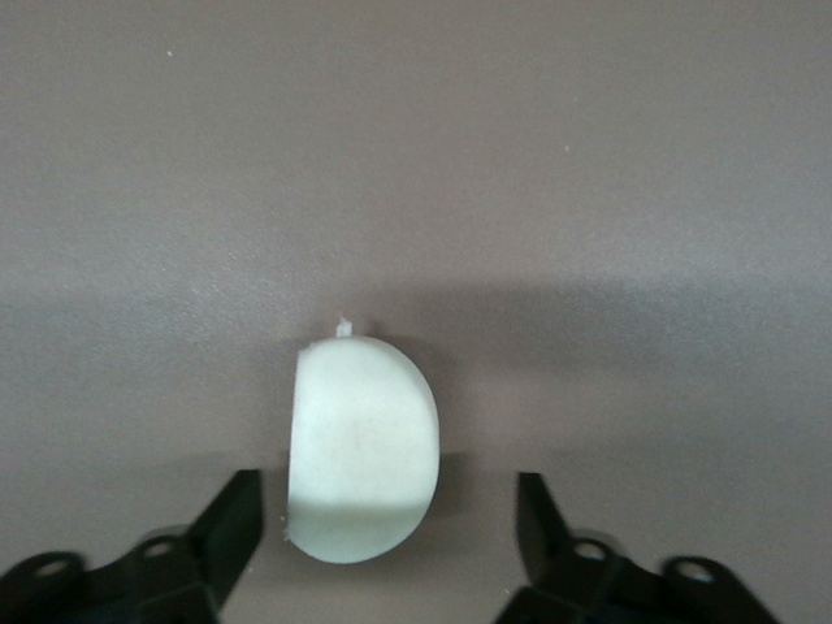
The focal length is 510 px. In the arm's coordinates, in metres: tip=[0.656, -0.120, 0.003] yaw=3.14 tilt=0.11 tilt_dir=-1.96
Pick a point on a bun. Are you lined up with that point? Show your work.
Bun: at (363, 447)
Going straight down, the gripper lands at: (388, 508)
Gap right in the image ~ -0.006 m
Gap up in the image ~ 0.026 m
Image right, in the arm's axes = (cos(yaw), sin(yaw)) = (cos(3.14), sin(3.14)) = (-1.000, 0.002)
Image up, in the arm's axes = (-sin(yaw), cos(yaw)) = (-0.002, -1.000)
Move = gap right * image right + gap up * image up = -0.006 * (-1.000, 0.002) + 0.026 * (-0.002, -1.000) = (0.006, -0.026) m
Target = tip + move = (0.656, -0.120) + (0.006, -0.026) = (0.662, -0.146) m
Length of the move = sqrt(0.006**2 + (-0.026)**2) = 0.027 m
Lined up (within 0.02 m)? 0.027 >= 0.02, so no
